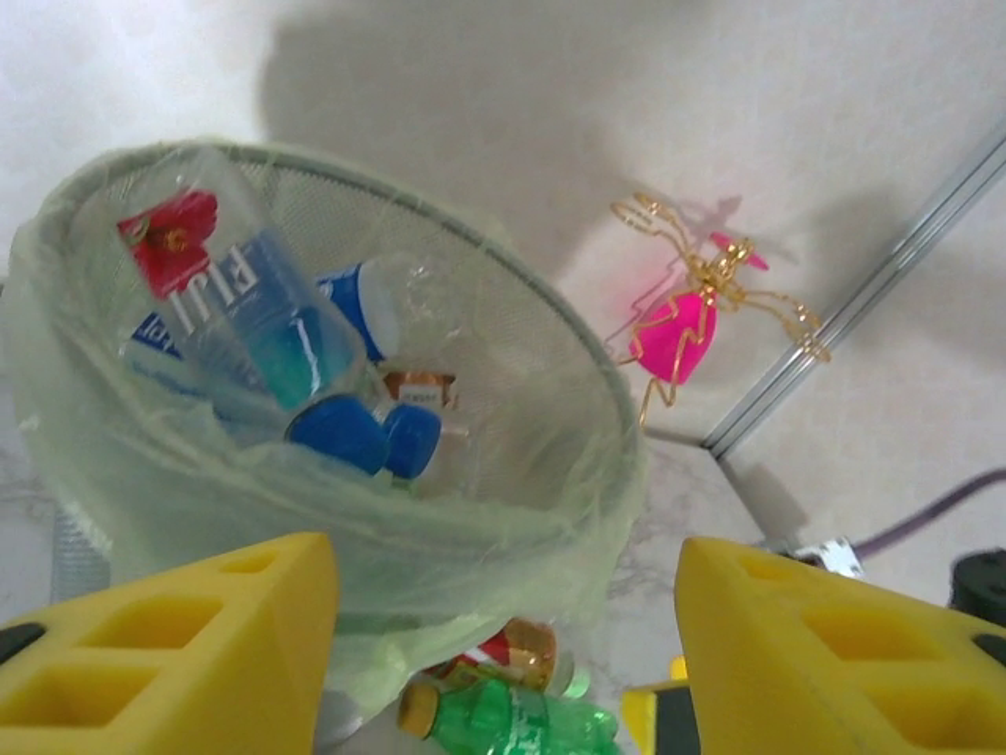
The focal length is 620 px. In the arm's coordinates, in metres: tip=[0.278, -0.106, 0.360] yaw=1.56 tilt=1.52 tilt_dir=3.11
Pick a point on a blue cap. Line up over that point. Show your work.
Blue cap: at (337, 425)
Spot straight below the gripper: (371, 729)
Error right in the picture ≈ -0.027 m
Error up in the picture ≈ 0.107 m
Picture right, in the arm's axes = (cos(yaw), sin(yaw)) = (cos(1.56), sin(1.56)) = (0.011, 1.000)
Picture up, in the arm's axes = (-sin(yaw), cos(yaw)) = (-1.000, 0.011)
Move = error right × picture right + error up × picture up = -0.027 × (0.011, 1.000) + 0.107 × (-1.000, 0.011) = (-0.107, -0.026) m
Goal = tip + move = (0.278, -0.106) + (-0.107, -0.026) = (0.171, -0.132) m
Length of the move = √((-0.107)² + (-0.026)²) = 0.110 m
Lined up before moving (within 0.02 m)? 0.110 ≥ 0.02, so no
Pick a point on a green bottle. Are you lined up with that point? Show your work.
Green bottle: at (491, 716)
Spot straight below the gripper: (371, 729)
Error right in the picture ≈ 0.147 m
Error up in the picture ≈ 0.153 m
Picture right, in the arm's axes = (cos(yaw), sin(yaw)) = (cos(1.56), sin(1.56)) = (0.011, 1.000)
Picture up, in the arm's axes = (-sin(yaw), cos(yaw)) = (-1.000, 0.011)
Move = error right × picture right + error up × picture up = 0.147 × (0.011, 1.000) + 0.153 × (-1.000, 0.011) = (-0.151, 0.149) m
Goal = tip + move = (0.278, -0.106) + (-0.151, 0.149) = (0.127, 0.043) m
Length of the move = √((-0.151)² + 0.149²) = 0.212 m
Lined up (within 0.02 m)? 0.212 ≥ 0.02, so no
